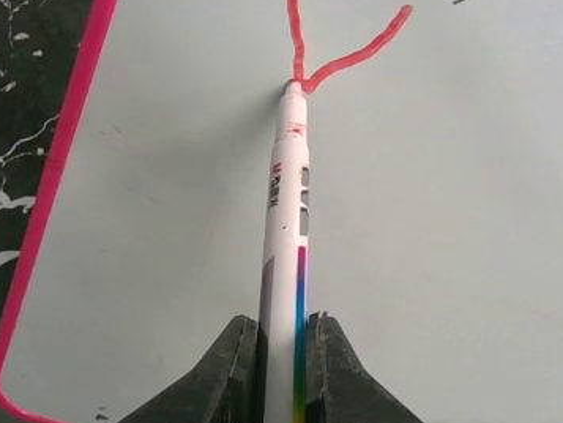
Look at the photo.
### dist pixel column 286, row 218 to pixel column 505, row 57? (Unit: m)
Roughly 0.087 meters

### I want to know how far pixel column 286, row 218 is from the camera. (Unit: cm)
Roughly 15.8 centimeters

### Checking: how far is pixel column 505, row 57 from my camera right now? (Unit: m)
Roughly 0.195 meters

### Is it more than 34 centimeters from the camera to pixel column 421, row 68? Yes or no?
No

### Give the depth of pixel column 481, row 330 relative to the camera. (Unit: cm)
Roughly 26.4 centimeters

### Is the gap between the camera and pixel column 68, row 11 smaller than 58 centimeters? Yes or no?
Yes

